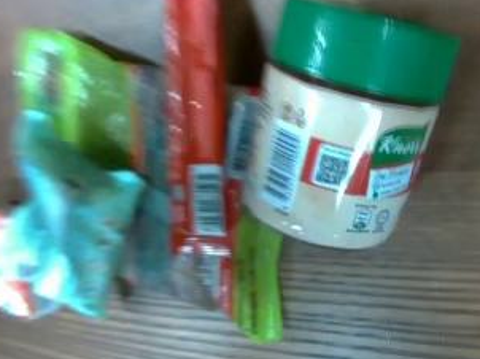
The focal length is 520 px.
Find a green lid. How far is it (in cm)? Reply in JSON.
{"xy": [372, 54], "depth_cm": 16.4}
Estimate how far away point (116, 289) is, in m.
0.344
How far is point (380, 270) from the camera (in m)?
0.255
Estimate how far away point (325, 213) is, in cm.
18.7
